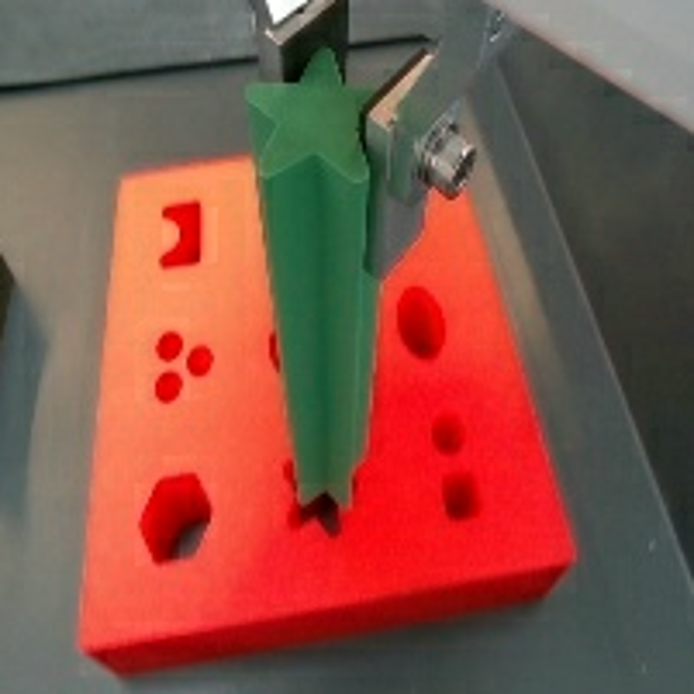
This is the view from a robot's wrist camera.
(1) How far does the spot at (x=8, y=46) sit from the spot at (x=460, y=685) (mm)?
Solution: 531
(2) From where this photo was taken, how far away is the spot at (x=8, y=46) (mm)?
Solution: 466
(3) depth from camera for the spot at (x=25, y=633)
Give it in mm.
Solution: 283
